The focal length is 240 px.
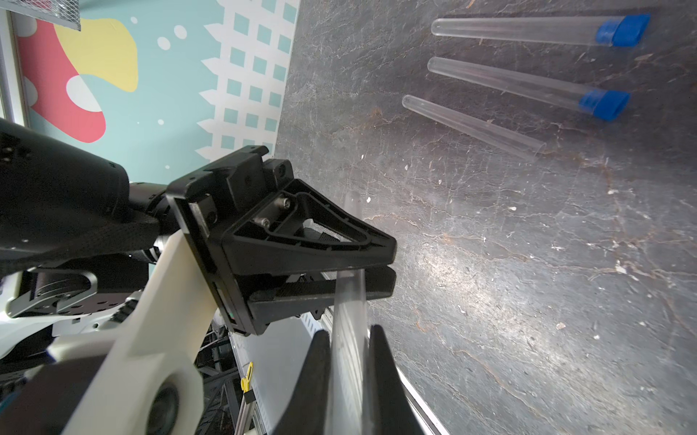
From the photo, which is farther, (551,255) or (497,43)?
(497,43)

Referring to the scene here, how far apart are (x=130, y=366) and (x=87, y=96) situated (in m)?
0.583

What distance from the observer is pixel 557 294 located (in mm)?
186

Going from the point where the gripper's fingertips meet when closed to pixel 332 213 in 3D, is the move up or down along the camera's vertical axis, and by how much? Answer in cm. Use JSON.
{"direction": "up", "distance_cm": 4.9}

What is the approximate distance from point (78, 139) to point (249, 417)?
755mm

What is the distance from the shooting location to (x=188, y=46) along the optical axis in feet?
1.594

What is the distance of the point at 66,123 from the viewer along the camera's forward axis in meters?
0.437

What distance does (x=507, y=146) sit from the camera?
20.3cm

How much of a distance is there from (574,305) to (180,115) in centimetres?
67.7

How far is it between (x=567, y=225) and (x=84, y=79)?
704 millimetres

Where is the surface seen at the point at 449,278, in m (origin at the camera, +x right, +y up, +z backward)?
(0.110, -0.066, -0.252)

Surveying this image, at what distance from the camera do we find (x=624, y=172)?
0.160m

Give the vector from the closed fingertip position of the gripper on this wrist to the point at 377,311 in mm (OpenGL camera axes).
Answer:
(46, -77, -235)

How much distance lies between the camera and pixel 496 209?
0.218 meters

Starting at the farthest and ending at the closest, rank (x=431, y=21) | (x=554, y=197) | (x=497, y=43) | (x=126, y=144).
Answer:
(x=126, y=144), (x=431, y=21), (x=497, y=43), (x=554, y=197)

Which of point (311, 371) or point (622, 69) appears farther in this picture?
point (622, 69)

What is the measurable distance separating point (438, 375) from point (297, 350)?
0.327 metres

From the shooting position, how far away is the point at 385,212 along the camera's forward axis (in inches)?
12.56

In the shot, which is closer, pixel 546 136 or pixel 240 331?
pixel 240 331

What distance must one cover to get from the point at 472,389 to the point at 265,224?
0.815 ft

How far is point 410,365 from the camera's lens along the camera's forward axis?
0.290m

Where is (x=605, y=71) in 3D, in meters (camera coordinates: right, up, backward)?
(0.180, 0.089, -0.167)

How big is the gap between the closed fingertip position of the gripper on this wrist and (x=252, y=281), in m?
0.068

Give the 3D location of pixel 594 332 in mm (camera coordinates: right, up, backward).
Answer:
(176, -80, -170)

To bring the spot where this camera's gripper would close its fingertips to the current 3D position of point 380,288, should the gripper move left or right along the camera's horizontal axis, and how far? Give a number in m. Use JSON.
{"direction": "right", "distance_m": 0.020}

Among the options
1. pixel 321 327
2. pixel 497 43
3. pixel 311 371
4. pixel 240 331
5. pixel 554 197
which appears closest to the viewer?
pixel 311 371

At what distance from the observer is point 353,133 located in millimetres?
366
